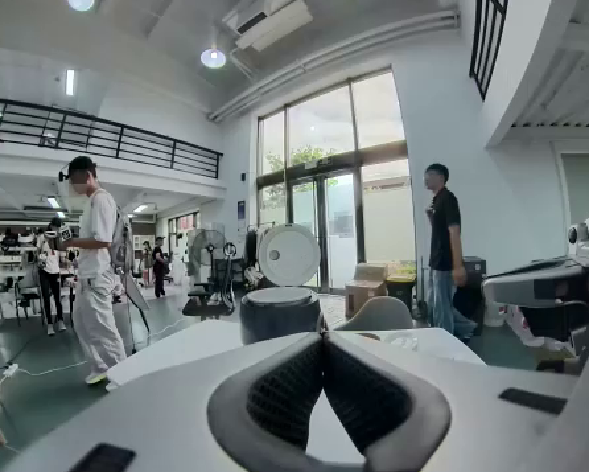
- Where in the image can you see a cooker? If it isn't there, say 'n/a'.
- [281, 312]
